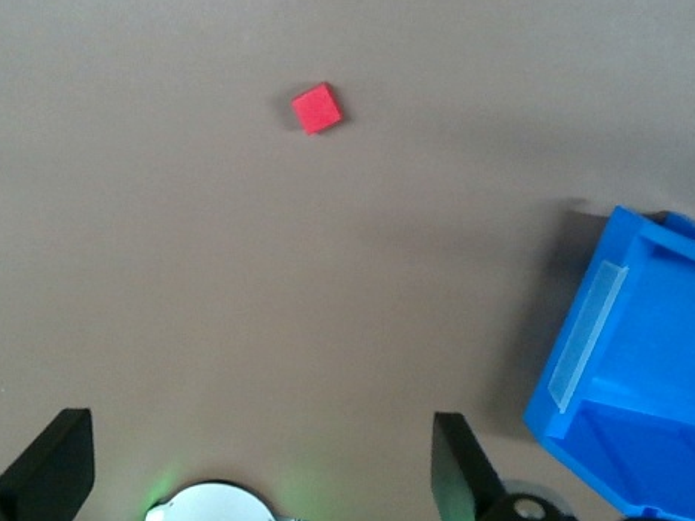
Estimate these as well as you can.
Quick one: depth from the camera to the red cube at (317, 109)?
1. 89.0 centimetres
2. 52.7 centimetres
2. 52.7 centimetres
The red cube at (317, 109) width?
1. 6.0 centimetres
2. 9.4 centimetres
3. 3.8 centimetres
3. 3.8 centimetres
